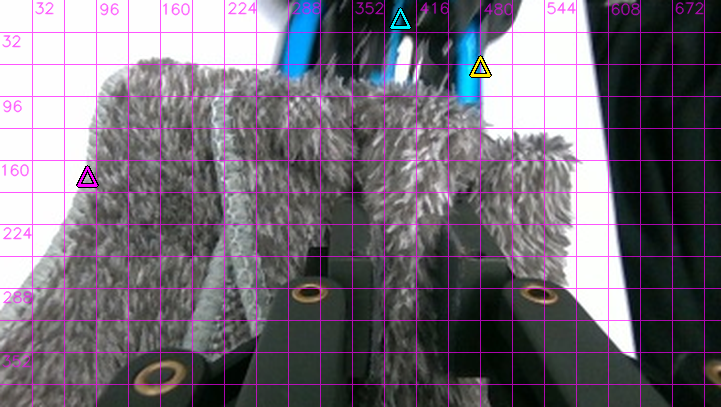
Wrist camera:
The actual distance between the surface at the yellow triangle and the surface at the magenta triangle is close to 4.8 inches.
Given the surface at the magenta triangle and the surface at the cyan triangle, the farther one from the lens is the surface at the cyan triangle.
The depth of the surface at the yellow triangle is 5.4 inches.
